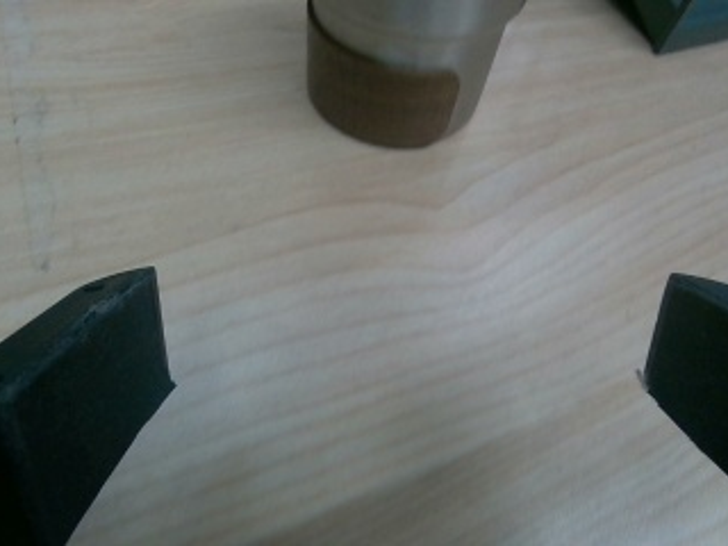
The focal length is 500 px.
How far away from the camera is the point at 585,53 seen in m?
0.22

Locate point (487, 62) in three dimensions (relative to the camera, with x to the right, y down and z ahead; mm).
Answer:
(41, -71, 166)

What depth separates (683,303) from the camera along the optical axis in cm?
7.9

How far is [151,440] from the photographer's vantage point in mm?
120

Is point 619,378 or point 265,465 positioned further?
point 619,378

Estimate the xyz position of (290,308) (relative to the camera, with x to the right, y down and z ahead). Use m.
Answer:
(-0.022, 0.010, 0.143)

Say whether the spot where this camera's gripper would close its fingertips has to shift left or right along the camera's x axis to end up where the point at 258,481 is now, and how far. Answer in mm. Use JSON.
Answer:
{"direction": "left", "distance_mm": 34}

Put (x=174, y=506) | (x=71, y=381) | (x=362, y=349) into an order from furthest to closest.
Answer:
(x=362, y=349) → (x=174, y=506) → (x=71, y=381)

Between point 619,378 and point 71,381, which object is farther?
point 619,378

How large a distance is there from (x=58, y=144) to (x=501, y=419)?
16.7 centimetres

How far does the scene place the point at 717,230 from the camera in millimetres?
175

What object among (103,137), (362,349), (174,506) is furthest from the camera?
(103,137)

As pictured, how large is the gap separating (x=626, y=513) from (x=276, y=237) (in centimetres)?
12.1

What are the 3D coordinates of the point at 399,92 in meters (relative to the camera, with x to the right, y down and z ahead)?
(0.011, -0.058, 0.158)

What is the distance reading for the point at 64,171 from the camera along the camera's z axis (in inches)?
6.30

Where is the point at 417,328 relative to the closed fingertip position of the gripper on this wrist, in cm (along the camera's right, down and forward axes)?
(0.7, 0.9, 3.1)

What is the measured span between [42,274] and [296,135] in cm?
9.3

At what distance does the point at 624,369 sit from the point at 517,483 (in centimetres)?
4.8

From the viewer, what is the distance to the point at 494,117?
194 mm

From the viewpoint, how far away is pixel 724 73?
0.22 meters

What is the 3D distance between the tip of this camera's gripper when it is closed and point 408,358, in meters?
0.03

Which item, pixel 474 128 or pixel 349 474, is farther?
pixel 474 128

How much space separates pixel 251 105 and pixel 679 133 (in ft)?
0.56

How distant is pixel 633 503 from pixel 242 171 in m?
0.15

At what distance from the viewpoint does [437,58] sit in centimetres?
15.0

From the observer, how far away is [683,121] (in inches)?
8.03

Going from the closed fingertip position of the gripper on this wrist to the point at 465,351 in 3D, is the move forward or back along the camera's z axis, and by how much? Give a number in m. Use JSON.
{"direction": "forward", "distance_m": 0.028}
